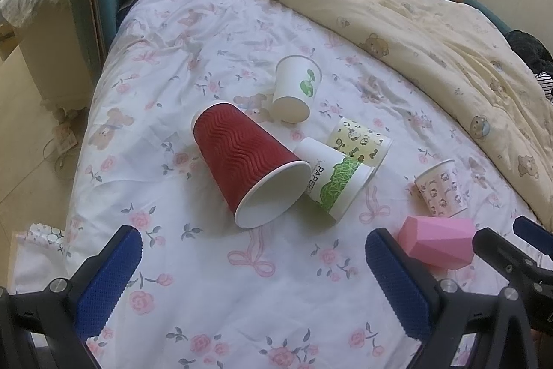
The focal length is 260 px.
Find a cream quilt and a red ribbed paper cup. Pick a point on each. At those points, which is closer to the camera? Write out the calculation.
Cream quilt: at (449, 51), depth: about 50.6 cm
Red ribbed paper cup: at (259, 177), depth: about 20.8 cm
Compare the depths: 20.8 < 50.6
Closer to the camera: red ribbed paper cup
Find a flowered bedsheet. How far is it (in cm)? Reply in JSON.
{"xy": [276, 318], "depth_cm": 20.5}
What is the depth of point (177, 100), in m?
0.330
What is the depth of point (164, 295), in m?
0.192
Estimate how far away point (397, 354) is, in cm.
17.8
